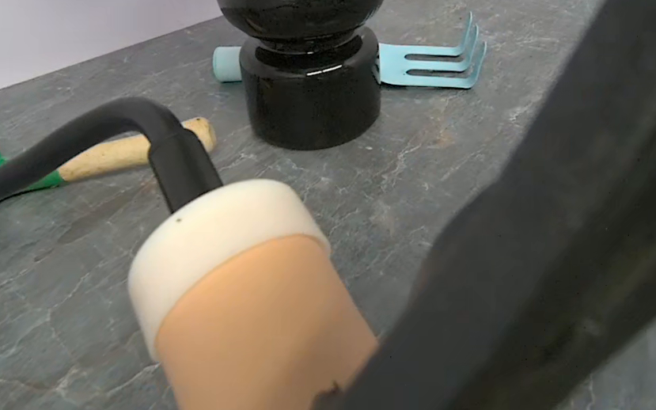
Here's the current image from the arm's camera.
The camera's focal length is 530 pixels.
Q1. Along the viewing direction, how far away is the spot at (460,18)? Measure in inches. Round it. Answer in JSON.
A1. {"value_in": 19}

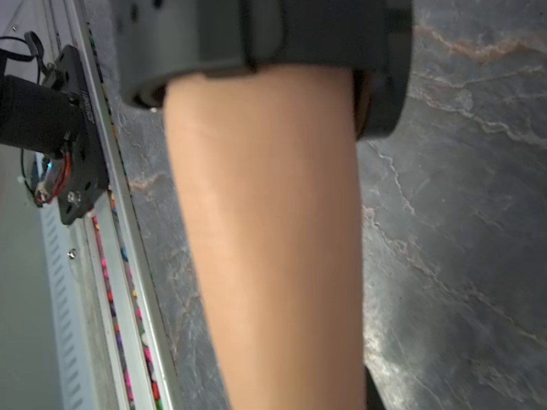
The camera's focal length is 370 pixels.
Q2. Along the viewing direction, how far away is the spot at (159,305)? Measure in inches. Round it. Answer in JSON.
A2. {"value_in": 12}

